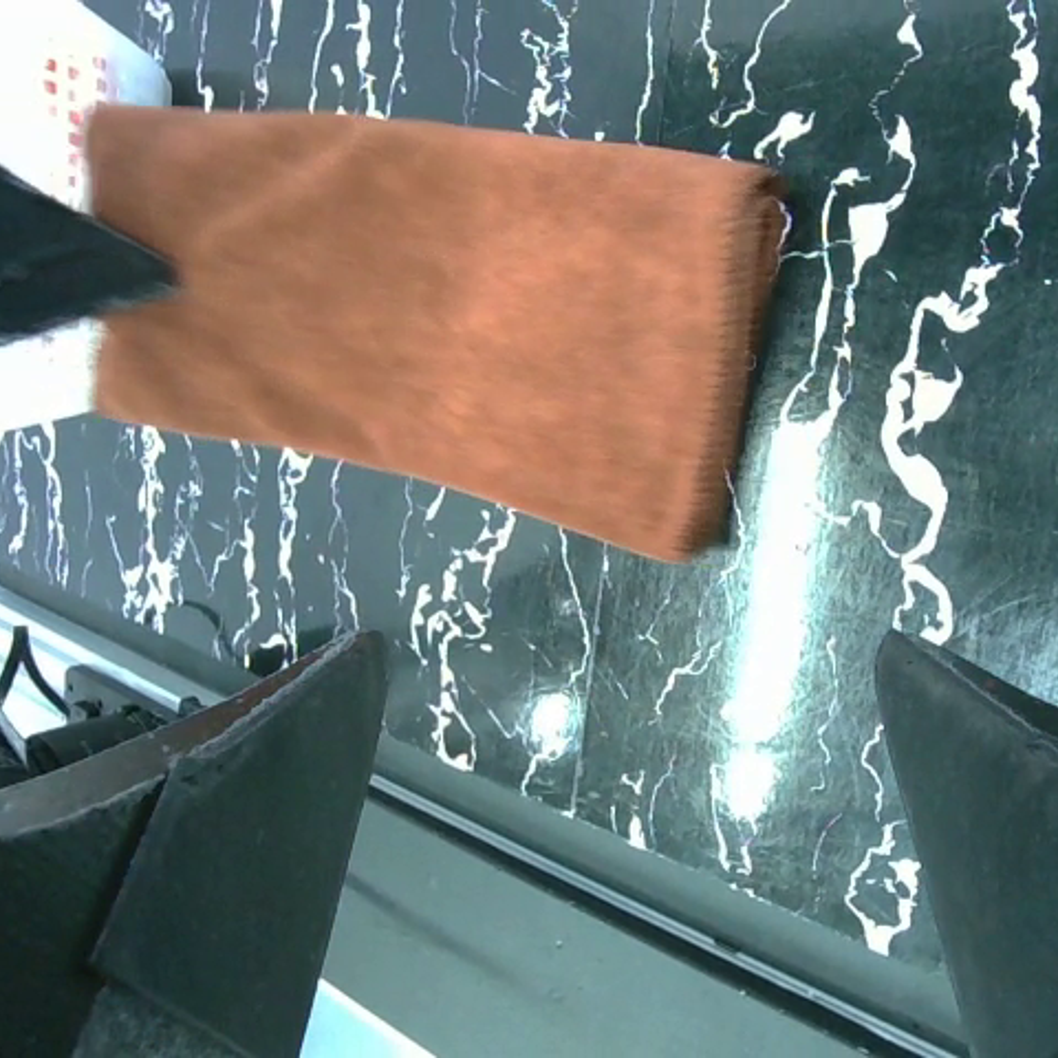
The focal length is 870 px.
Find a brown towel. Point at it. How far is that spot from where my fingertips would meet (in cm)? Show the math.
Where the fingertips would meet: at (628, 651), depth ≈ 14.9 cm
Brown towel: at (510, 318), depth ≈ 33.7 cm
Ahead = object depth − fingertip depth = 33.7 − 14.9 = 18.8 cm
Right of the fingertips ≈ -4.9 cm
Down from the fingertips ≈ -10.5 cm
Total distance = √(ahead² + right² + down²) = √(18.8² + (-4.9)² + (-10.5)²) = 22.1 cm
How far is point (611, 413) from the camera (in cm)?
33.0
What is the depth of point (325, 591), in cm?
46.2
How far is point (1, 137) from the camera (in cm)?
40.4
